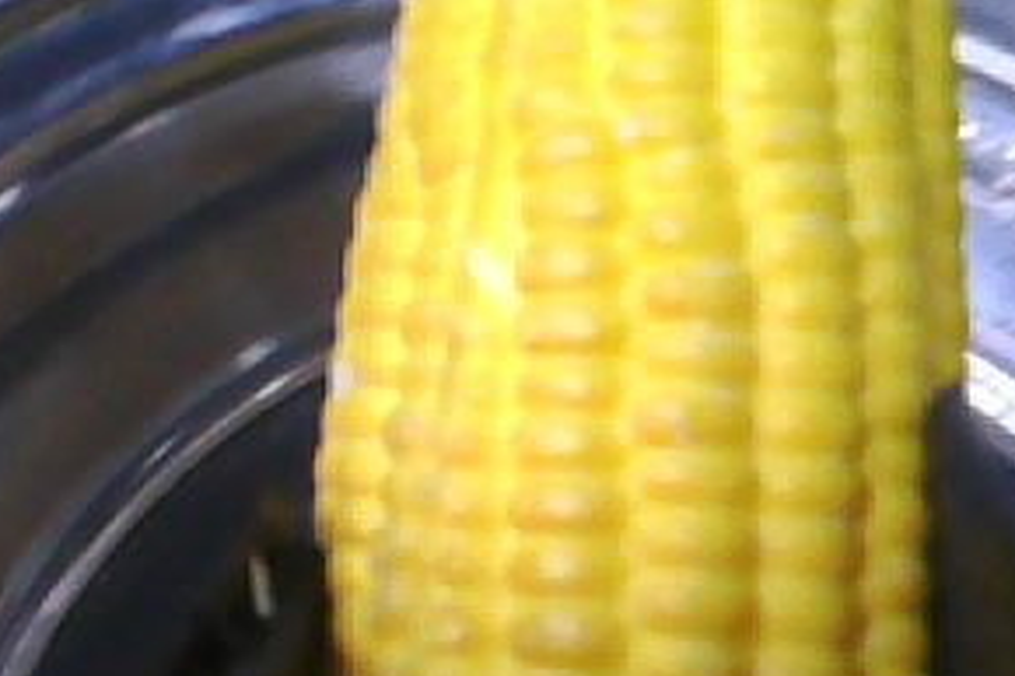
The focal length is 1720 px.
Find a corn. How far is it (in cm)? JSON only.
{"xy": [649, 330], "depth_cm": 9.3}
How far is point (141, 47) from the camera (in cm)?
23.1
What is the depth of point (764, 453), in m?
0.091
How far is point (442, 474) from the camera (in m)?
0.094
